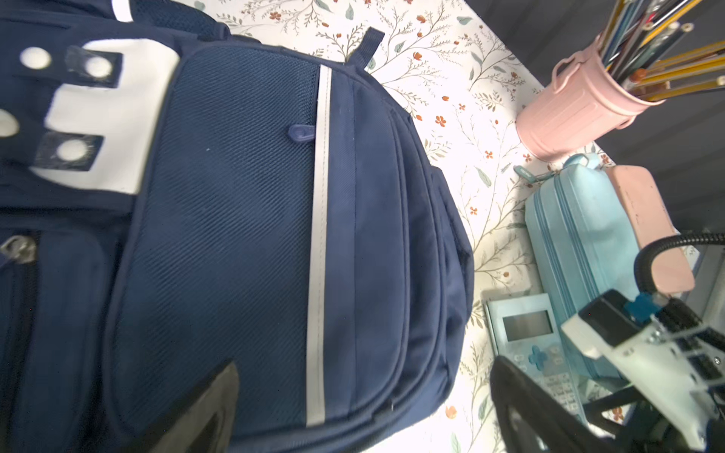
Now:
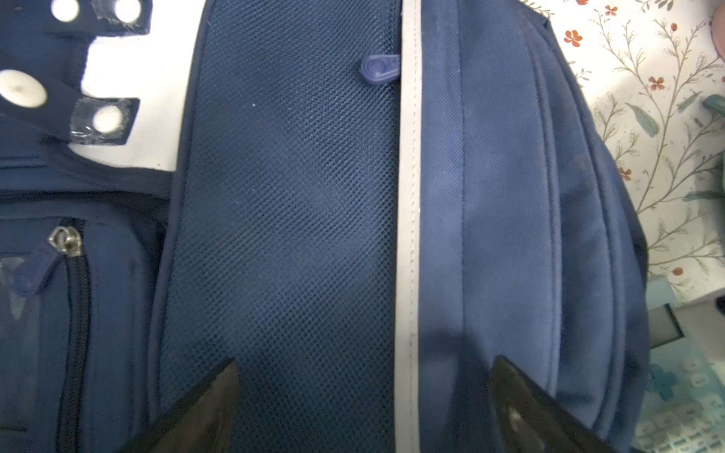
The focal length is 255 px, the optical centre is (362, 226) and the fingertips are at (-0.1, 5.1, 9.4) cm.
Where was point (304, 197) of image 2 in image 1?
[245, 214]
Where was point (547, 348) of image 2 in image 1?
[402, 306]
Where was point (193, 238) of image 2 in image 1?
[152, 242]
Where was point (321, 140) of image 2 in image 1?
[259, 176]
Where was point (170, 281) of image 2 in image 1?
[129, 276]
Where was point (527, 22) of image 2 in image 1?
[396, 114]
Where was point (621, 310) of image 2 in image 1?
[444, 283]
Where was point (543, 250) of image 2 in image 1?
[399, 246]
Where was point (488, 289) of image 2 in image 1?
[369, 272]
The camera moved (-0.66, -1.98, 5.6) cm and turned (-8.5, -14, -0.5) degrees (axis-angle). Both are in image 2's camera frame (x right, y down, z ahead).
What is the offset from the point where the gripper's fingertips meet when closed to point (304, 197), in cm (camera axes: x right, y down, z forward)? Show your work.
Match in image 1: (245, 214)
Lens distortion: small, but non-square pixels can throw off triangulation
Estimated depth ≈ 10.7 cm
Right of the camera = (x - centre x) × depth / focal length = (304 - 362) × 10.7 / 255 = -2.4 cm
Down from the camera = (y - centre y) × depth / focal length = (197 - 226) × 10.7 / 255 = -1.2 cm
From the fingertips = (right, down, depth) - fingertips = (-2.4, -1.2, 10.7) - (-0.1, 5.1, 9.4) = (-2.3, -6.3, 1.3) cm
Would closing now pinch that exact spot? no
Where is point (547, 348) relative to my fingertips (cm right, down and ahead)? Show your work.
Match in image 1: (402, 306)
Lens distortion: small
Without the rotation = (402, 306) rotated by (8.5, 14, 0.5) degrees = (467, 271)
Disparity in x = 467 - 547 = -80 px
Pixels from centre = 467 - 362 = 105 px
Depth = (focal length × move right - pixels from centre × move ahead) / disparity = (255 × (-0.66) - 105 × 5.6) / (-80) = (-168.3 - 588) / (-80) = -756.3 / (-80) = 9.5 cm
Right of the camera ≈ 6.9 cm
Down from the camera ≈ 4.3 cm
From the fingertips = (right, down, depth) - fingertips = (6.9, 4.3, 9.5) - (-0.1, 5.1, 9.4) = (7.0, -0.8, 0.1) cm
Would closing now pinch that exact spot? no
